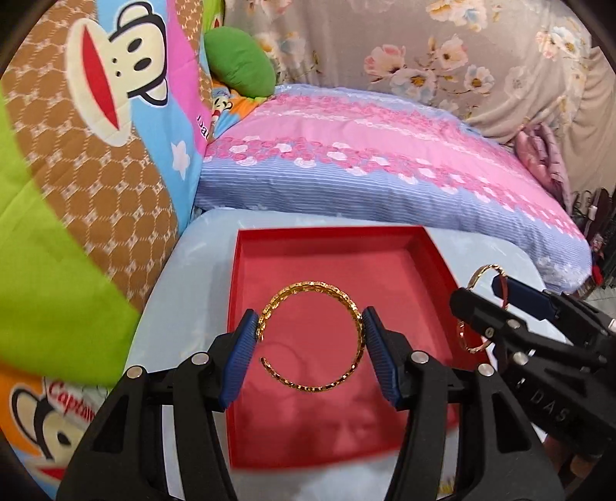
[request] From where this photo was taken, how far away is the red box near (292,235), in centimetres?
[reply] approximately 28.0 cm
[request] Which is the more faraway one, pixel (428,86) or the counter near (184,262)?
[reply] pixel (428,86)
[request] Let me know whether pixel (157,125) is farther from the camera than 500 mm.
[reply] nope
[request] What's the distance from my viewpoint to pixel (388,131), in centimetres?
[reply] approximately 58.8 cm
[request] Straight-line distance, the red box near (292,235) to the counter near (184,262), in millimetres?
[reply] approximately 150 mm
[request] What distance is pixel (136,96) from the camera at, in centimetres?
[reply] approximately 18.6 cm
